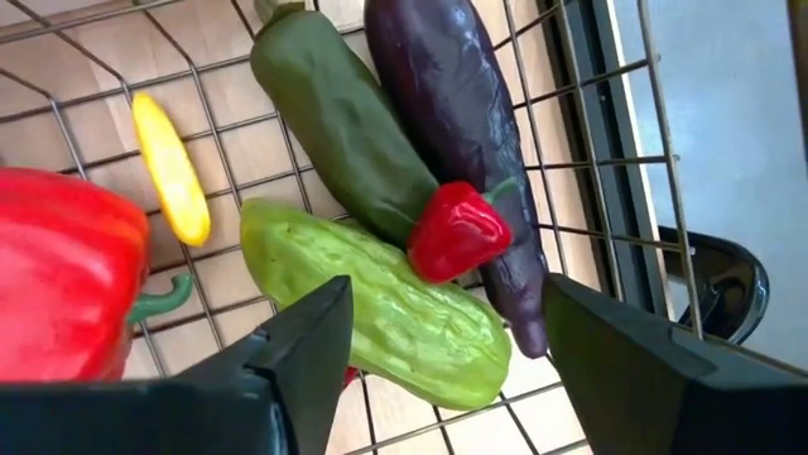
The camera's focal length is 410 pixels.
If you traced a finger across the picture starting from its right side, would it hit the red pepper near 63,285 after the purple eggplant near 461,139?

Yes.

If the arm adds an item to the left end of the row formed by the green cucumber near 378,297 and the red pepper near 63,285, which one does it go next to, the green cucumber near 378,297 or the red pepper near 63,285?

The red pepper.

